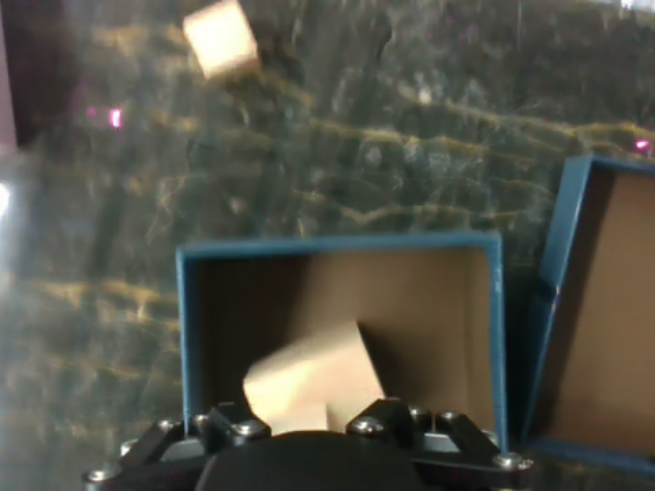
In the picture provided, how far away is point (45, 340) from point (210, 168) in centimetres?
13.4

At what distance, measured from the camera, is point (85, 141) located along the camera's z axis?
0.339 m

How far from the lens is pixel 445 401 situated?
13.66 inches

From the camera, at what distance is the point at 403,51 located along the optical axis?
0.337 m

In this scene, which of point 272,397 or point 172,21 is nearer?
point 272,397

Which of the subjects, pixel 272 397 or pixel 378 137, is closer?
pixel 272 397

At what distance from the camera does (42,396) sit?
349 mm

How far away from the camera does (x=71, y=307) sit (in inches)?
13.60

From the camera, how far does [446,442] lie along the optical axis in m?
0.163

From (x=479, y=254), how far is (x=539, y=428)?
10.7 centimetres

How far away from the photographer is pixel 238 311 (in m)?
0.342

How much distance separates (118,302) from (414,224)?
0.172 meters

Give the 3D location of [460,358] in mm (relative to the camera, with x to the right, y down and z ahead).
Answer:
(74, 63, 345)

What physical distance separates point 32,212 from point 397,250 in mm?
204

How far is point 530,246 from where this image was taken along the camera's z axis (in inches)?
13.54

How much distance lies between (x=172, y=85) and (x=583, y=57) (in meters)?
0.224

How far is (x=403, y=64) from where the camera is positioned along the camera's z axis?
33.7 cm

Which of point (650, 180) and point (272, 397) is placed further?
point (650, 180)

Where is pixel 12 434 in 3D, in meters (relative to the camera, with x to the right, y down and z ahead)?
(-0.178, 0.107, 0.350)

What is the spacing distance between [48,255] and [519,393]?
10.64 inches

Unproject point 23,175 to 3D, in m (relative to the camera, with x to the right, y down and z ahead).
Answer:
(-0.168, -0.039, 0.340)
